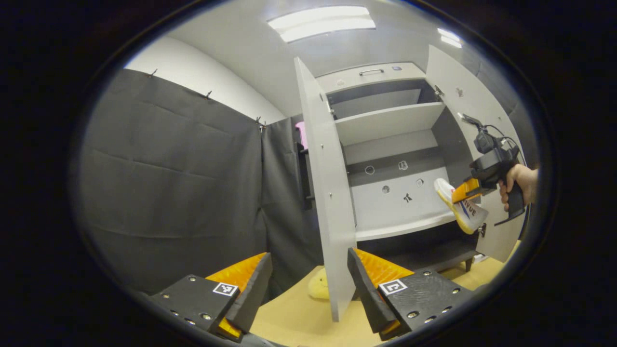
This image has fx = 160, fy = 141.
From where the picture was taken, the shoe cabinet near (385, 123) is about 22.3 inches away.
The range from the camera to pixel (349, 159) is 29.7 inches.
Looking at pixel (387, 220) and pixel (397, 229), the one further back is pixel (387, 220).
